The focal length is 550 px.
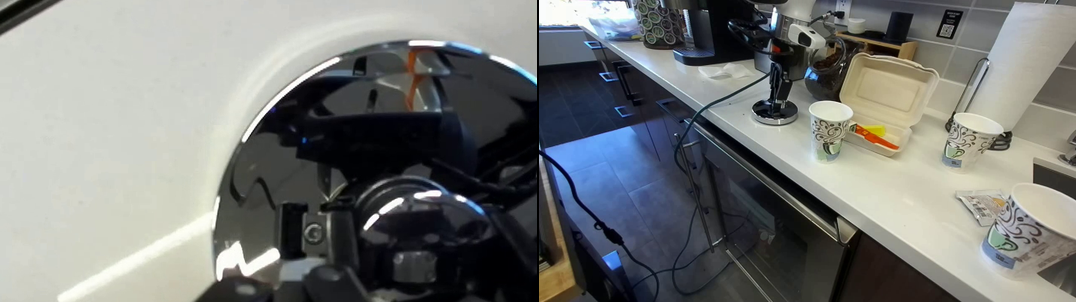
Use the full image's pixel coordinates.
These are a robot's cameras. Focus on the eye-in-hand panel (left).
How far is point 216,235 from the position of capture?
19.0 cm

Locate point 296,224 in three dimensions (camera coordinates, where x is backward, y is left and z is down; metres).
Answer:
(-0.182, -0.010, 0.025)

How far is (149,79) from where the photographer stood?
19.0 centimetres

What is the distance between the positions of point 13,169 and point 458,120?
150 millimetres

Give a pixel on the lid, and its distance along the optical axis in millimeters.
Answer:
[531,123], 176 millimeters

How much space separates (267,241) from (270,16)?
0.07m

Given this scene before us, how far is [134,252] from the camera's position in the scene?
19.7 centimetres

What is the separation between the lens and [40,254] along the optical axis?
19.8cm

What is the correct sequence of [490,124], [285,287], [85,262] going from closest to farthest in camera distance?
[285,287] → [490,124] → [85,262]

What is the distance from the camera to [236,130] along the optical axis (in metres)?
0.19

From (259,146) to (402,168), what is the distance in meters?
0.05

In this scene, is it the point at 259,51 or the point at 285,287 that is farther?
the point at 259,51

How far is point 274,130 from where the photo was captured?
0.19 m

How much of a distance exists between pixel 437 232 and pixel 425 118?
4.0cm

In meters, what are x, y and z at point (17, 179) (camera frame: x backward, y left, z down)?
(-0.195, 0.085, 0.010)

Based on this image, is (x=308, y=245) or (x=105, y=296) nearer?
(x=308, y=245)

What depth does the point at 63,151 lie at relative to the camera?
0.636 ft

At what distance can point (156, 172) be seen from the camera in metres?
0.19
